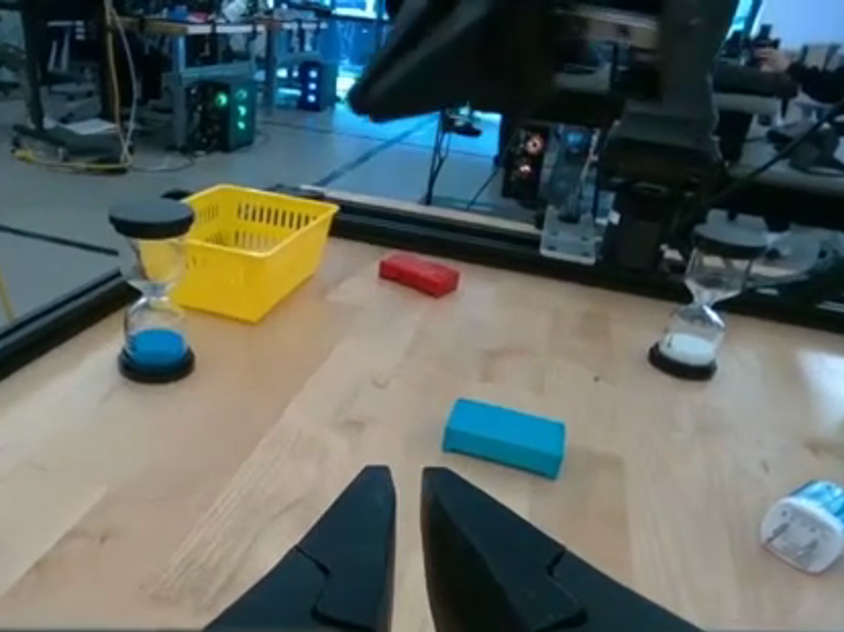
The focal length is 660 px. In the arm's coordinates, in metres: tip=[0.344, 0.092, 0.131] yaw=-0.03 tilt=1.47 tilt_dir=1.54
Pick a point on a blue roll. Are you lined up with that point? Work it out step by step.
Blue roll: at (812, 524)
Going straight down, the gripper lands: below the picture
Offset right in the picture ~ 0.208 m
Offset up in the picture ~ 0.143 m
Picture right, in the arm's axes = (cos(yaw), sin(yaw)) = (cos(-0.03), sin(-0.03)) = (1.000, -0.030)
Picture up, in the arm's axes = (-sin(yaw), cos(yaw)) = (0.030, 1.000)
Move = offset right * picture right + offset up * picture up = 0.208 * (1.000, -0.030) + 0.143 * (0.030, 1.000) = (0.212, 0.137) m
New position = tip + move = (0.344, 0.092) + (0.212, 0.137) = (0.556, 0.229) m
Distance to move = sqrt(0.212**2 + 0.137**2) = 0.252 m
Lined up (within 0.02 m)? 0.252 >= 0.02, so no
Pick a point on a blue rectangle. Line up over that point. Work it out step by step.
Blue rectangle: at (504, 435)
Going straight down, the gripper lands: below the picture
Offset right in the picture ~ 0.084 m
Offset up in the picture ~ 0.210 m
Picture right, in the arm's axes = (cos(yaw), sin(yaw)) = (cos(-0.03), sin(-0.03)) = (1.000, -0.030)
Picture up, in the arm's axes = (-sin(yaw), cos(yaw)) = (0.030, 1.000)
Move = offset right * picture right + offset up * picture up = 0.084 * (1.000, -0.030) + 0.210 * (0.030, 1.000) = (0.090, 0.207) m
New position = tip + move = (0.344, 0.092) + (0.090, 0.207) = (0.434, 0.299) m
Distance to move = sqrt(0.090**2 + 0.207**2) = 0.226 m
Lined up already (within 0.02 m)? 0.226 >= 0.02, so no
